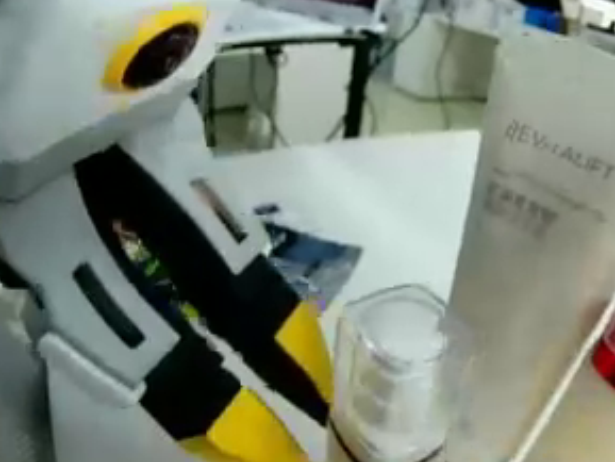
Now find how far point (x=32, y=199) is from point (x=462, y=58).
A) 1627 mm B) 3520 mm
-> B
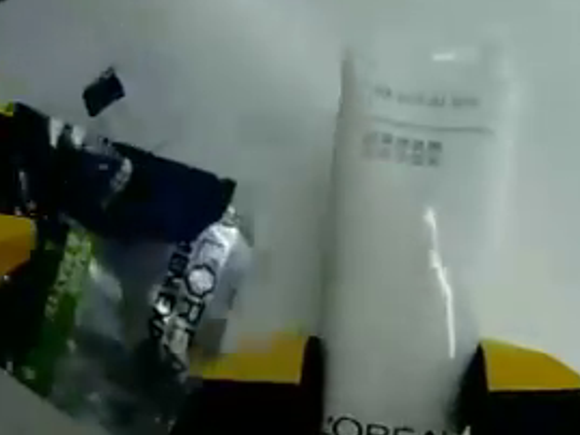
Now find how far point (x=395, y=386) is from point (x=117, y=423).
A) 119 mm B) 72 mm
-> A
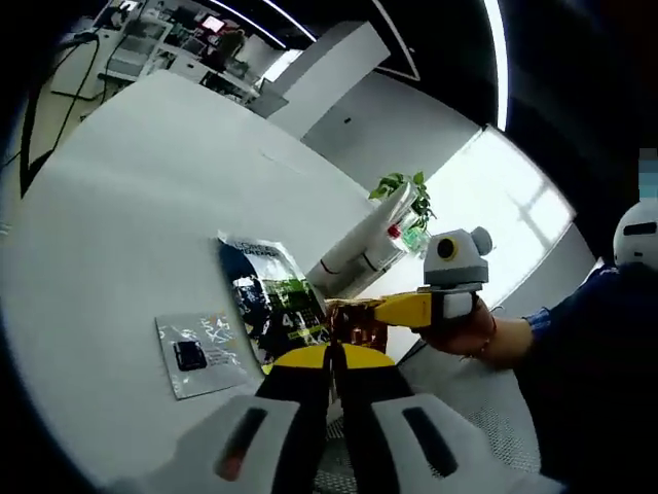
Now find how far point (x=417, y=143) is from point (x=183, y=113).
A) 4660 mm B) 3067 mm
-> B
